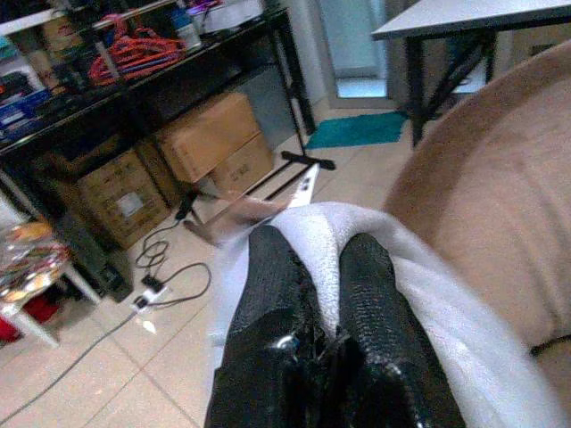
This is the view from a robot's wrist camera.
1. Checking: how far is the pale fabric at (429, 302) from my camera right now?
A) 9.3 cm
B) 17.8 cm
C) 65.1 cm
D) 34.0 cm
A
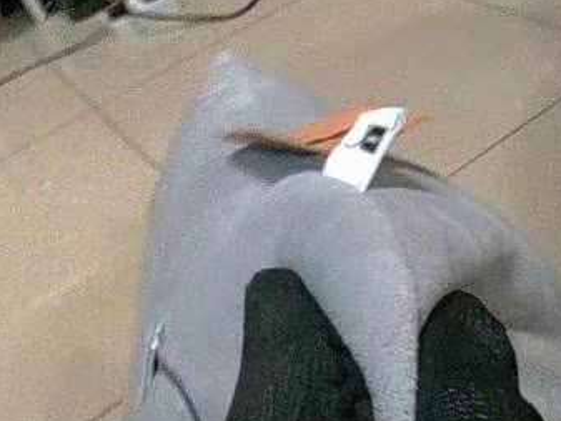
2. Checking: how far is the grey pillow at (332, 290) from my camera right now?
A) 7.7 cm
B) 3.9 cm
A
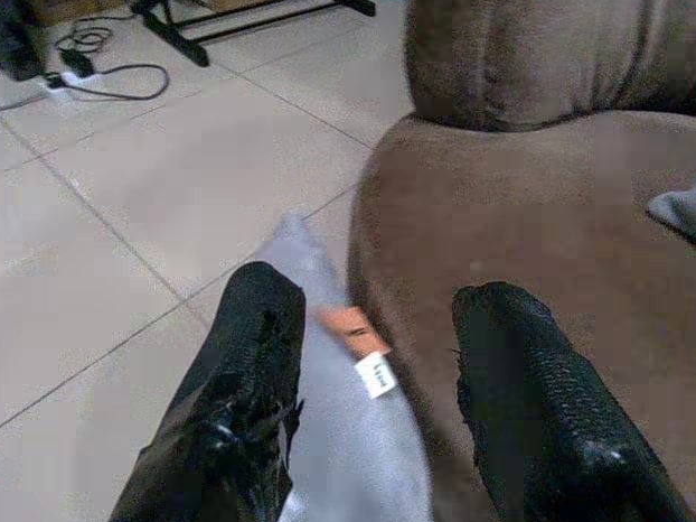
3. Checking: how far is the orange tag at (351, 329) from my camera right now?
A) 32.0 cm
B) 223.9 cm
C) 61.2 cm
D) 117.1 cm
A
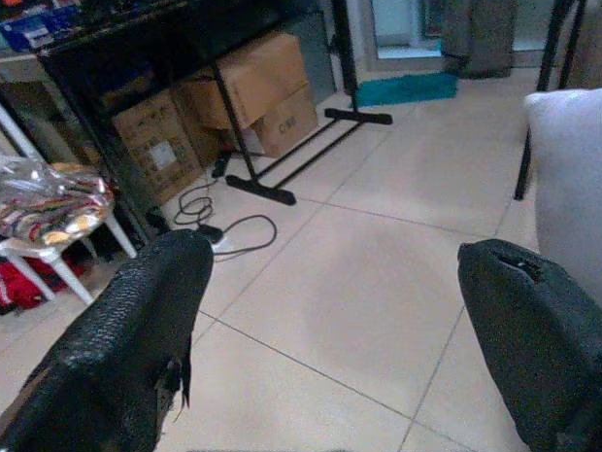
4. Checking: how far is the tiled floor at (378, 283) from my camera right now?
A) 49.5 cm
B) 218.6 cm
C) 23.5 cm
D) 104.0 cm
D
